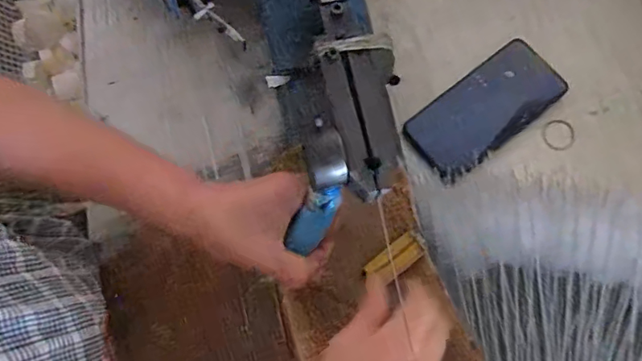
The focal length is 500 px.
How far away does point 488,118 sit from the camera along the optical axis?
492mm

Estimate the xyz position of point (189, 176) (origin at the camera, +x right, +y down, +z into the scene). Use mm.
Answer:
(-98, -3, 372)

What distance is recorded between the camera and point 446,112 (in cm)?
49.3

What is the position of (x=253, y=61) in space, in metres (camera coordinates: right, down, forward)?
(-0.071, -0.124, 0.520)

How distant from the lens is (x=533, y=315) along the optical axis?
1.274 feet

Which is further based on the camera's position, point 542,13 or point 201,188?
point 542,13

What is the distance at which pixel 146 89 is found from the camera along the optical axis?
0.521 m

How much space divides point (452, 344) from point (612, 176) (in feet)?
0.799

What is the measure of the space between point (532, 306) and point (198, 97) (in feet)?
1.218

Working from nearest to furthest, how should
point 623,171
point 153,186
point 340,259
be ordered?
point 153,186 → point 340,259 → point 623,171

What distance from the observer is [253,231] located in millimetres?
360

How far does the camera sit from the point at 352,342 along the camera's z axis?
317 mm

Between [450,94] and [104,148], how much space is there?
0.324m

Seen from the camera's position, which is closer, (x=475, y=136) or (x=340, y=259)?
(x=340, y=259)

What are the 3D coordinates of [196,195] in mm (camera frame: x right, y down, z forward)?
(-93, 11, 371)

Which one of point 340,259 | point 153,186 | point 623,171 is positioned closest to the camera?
point 153,186

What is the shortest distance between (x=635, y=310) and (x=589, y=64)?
0.262m

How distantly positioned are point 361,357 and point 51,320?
0.591 feet

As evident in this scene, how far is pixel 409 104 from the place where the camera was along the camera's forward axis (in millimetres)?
493

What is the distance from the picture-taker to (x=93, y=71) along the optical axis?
51.6 centimetres

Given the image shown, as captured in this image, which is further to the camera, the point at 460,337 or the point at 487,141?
the point at 487,141

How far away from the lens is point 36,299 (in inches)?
10.86

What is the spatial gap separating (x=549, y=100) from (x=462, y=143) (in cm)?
10.5
